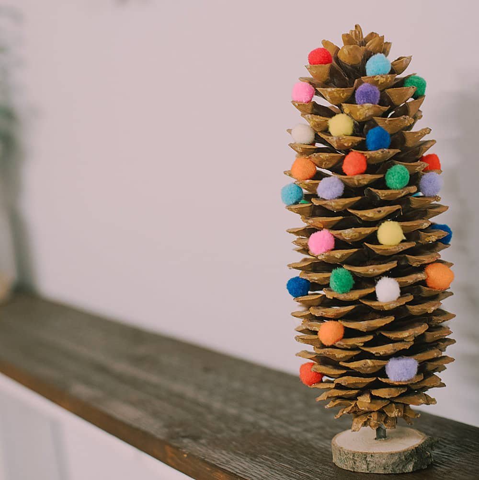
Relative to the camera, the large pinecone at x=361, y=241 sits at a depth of 406 millimeters.
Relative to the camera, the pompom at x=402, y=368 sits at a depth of 398 millimeters.
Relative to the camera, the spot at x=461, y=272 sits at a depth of 467 millimeters.
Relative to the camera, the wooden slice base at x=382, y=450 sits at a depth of 420 millimeters.
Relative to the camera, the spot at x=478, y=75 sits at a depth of 442 millimeters.
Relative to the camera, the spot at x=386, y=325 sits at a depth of 407 millimeters.
